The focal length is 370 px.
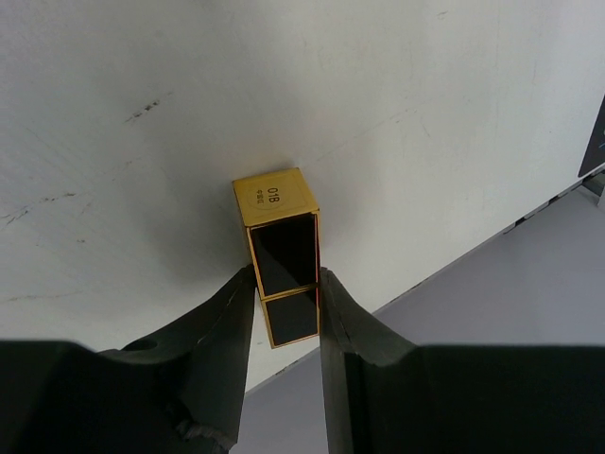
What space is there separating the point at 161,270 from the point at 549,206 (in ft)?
0.964

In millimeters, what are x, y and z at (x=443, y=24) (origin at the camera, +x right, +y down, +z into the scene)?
(43, -63, 111)

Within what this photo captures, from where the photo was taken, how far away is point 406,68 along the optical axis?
0.116 metres

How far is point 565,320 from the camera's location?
0.810 feet

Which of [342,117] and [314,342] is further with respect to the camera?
[314,342]

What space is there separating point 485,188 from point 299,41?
13.0cm

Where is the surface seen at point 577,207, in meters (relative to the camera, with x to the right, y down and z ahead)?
(0.211, -0.019, 0.282)

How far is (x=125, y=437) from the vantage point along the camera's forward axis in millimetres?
46

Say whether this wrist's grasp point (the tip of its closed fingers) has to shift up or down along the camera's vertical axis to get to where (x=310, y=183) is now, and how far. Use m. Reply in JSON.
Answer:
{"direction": "up", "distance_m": 0.034}

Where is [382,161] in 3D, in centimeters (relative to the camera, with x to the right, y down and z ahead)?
(3.0, -2.7, 14.0)

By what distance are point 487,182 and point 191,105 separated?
146 mm

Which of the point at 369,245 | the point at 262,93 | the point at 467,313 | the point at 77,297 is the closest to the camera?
the point at 262,93

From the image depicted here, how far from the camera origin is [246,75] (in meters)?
0.097

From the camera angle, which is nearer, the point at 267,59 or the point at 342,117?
the point at 267,59

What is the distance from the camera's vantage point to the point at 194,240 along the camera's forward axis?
128 mm

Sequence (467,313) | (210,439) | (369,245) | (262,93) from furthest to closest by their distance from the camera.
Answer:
1. (467,313)
2. (369,245)
3. (262,93)
4. (210,439)

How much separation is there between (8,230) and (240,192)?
0.207 ft

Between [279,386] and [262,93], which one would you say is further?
[279,386]

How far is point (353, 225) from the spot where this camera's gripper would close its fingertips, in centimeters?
3.6

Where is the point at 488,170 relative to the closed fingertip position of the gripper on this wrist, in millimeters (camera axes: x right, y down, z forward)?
(94, -46, 24)

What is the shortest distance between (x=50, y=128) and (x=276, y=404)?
24.8cm

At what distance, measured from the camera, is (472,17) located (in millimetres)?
113

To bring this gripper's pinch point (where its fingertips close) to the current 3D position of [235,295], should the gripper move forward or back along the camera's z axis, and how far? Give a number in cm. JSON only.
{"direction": "back", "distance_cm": 4.1}

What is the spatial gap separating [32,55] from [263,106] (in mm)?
53

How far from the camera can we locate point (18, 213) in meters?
0.097

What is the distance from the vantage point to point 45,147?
0.291ft

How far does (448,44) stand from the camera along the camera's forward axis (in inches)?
4.58
